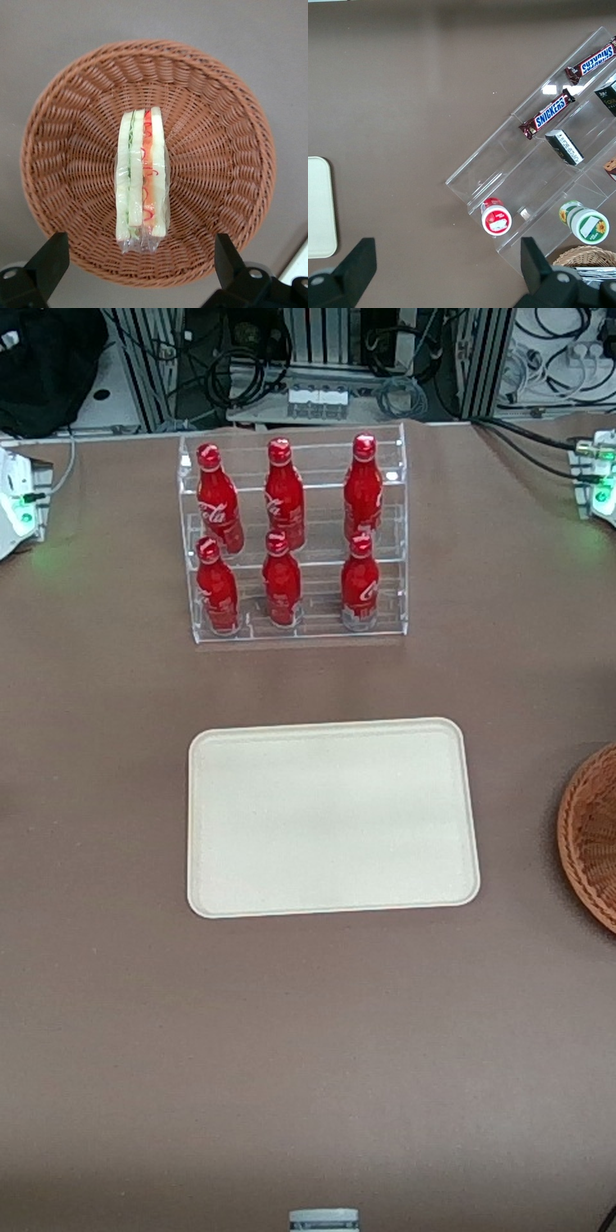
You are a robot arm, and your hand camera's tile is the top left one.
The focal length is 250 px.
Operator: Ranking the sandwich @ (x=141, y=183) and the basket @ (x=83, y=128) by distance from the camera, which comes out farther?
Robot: The basket.
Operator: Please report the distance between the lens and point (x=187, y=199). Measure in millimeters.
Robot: 329 mm.
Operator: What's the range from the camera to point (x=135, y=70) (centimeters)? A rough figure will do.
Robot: 29 cm.
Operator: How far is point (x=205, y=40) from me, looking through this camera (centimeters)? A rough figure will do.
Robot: 31 cm.
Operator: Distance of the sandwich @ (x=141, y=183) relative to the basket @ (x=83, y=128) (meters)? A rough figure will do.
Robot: 0.13 m.
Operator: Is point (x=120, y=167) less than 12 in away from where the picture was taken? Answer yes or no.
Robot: Yes.
